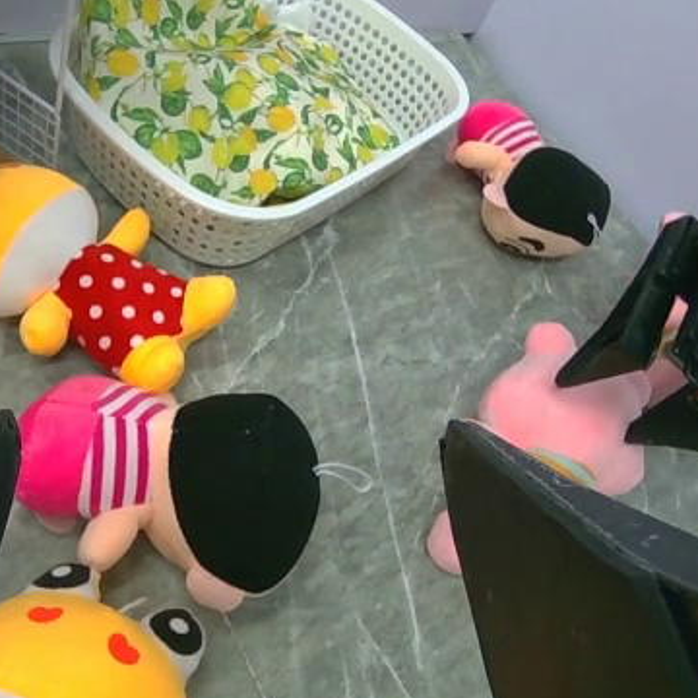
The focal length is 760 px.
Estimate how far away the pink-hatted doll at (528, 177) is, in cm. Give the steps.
Actual span ≈ 9.4 cm
Edge pixels: (487, 227), (554, 147)
Span in the image = √((554 − 487)² + (227 − 147)²) = 104 px
Distance from the camera = focal length × actual span ÷ span in the image = 760 × 9.4 ÷ 104 = 68.7 cm
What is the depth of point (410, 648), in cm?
46.0
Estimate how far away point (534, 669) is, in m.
0.099
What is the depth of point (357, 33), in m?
0.738
